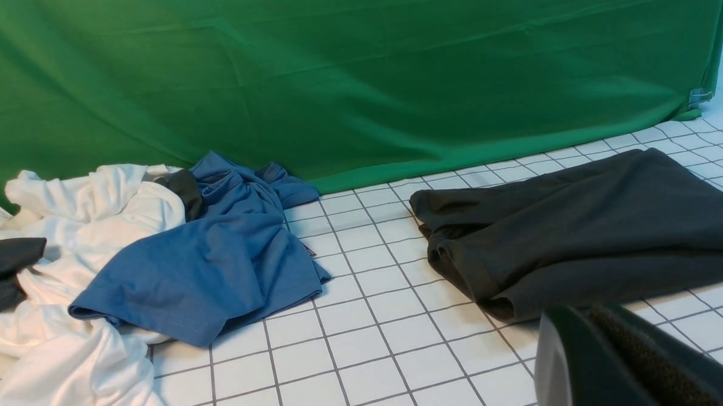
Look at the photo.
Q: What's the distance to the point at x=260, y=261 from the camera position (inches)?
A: Depth: 22.1 inches.
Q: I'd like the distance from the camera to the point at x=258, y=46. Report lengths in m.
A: About 0.633 meters.
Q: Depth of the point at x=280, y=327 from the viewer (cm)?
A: Roughly 50.1 centimeters.
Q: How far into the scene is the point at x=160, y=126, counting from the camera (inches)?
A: Roughly 25.6 inches from the viewpoint.
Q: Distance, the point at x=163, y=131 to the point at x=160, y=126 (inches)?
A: I get 0.3 inches.
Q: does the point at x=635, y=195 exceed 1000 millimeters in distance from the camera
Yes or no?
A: No
